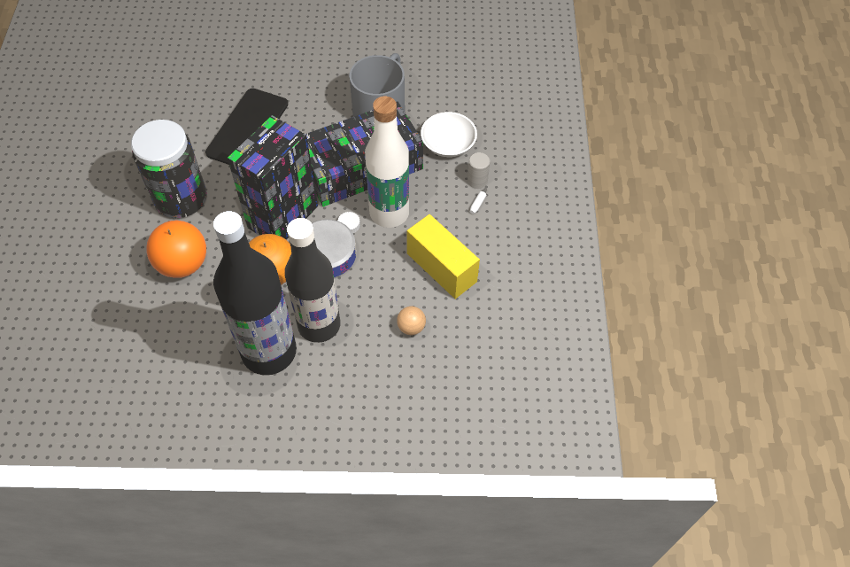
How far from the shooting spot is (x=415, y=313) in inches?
45.98

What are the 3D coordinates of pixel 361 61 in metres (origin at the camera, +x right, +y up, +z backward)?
(-0.099, 0.346, -1.347)

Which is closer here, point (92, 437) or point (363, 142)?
point (92, 437)

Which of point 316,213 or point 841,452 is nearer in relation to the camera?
point 316,213

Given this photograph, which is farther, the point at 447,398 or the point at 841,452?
the point at 841,452

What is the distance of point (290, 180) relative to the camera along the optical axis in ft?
3.916

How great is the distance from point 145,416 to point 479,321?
46.4cm

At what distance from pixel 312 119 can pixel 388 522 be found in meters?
0.754

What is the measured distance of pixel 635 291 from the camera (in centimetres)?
223.9

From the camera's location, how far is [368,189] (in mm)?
1237

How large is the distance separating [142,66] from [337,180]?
44.8 centimetres

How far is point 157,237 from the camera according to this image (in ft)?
3.896

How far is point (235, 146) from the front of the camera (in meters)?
1.354

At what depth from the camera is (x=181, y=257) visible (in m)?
1.184

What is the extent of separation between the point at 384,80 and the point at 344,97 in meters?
0.076

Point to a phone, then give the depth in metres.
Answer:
(244, 122), 1.380 metres

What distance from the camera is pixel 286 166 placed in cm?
116.3

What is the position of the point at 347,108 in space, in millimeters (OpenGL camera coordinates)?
(-126, 285, -1409)

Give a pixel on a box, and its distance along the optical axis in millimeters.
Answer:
[274,177], 1151 millimeters
